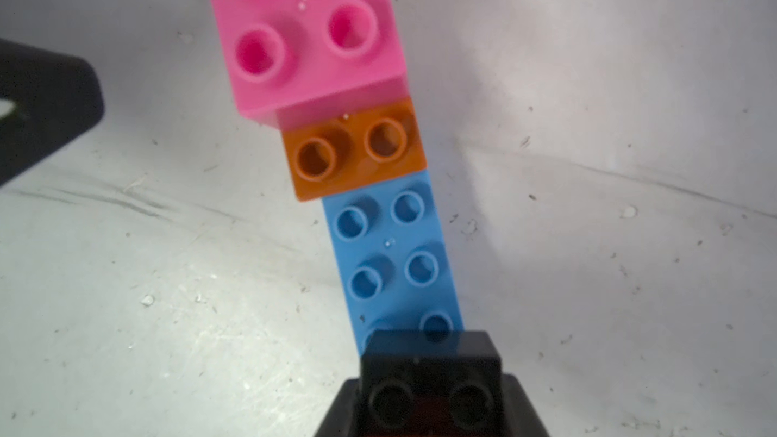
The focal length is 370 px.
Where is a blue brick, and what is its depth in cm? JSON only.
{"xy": [383, 218], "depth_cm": 10.0}
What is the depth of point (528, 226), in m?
0.125
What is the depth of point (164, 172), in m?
0.125
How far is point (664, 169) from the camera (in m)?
0.125
